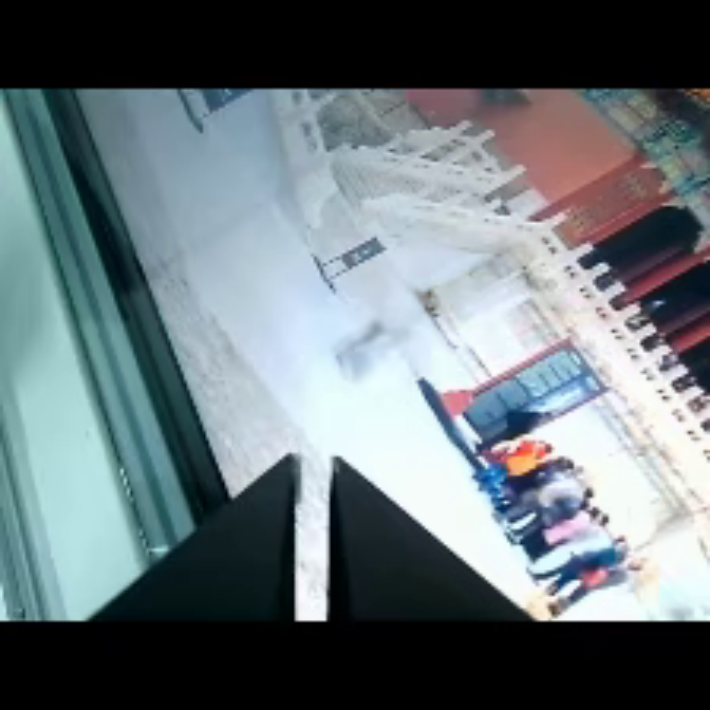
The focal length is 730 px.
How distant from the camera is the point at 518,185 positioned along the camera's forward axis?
54.2cm

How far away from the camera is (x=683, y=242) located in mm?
476

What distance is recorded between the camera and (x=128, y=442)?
0.567 m

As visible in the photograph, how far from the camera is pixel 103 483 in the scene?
1.834 feet

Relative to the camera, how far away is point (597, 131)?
21.03 inches

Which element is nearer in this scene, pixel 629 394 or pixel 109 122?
pixel 629 394

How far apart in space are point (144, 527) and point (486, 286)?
0.303m

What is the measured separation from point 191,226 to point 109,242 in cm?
8.5

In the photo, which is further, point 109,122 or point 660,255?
point 109,122

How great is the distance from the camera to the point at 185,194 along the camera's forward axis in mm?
662

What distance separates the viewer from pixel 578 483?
440 mm

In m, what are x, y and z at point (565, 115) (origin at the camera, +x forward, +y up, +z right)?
(0.550, 0.210, 0.194)

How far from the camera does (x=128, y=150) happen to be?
0.715 metres

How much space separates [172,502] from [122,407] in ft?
0.327

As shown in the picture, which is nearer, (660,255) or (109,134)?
(660,255)

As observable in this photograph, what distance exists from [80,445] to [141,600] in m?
0.464

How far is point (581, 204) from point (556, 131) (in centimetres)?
7.1

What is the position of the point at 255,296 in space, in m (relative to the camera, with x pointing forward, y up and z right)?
(0.588, 0.079, -0.043)

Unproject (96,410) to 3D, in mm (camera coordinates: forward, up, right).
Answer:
(590, -13, -172)

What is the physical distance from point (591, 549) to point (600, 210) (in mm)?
239

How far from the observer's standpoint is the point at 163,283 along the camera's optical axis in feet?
2.050
